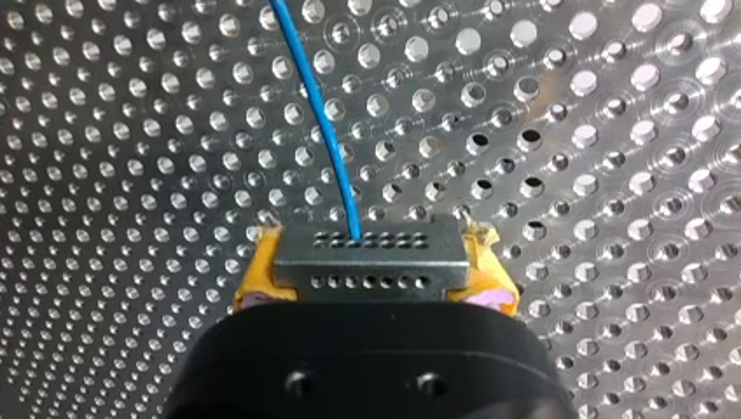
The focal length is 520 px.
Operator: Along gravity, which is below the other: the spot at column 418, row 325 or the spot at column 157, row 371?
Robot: spot at column 157, row 371
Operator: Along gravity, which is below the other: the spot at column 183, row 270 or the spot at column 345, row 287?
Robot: spot at column 183, row 270
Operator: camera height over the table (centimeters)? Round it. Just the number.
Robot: 21
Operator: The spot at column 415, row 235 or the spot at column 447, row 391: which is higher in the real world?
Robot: spot at column 447, row 391
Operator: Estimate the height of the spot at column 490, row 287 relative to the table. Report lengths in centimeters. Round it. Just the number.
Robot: 11
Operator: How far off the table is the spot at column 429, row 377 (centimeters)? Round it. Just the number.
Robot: 15
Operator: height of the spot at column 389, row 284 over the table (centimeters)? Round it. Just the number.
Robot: 11
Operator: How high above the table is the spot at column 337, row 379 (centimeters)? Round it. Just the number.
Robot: 16
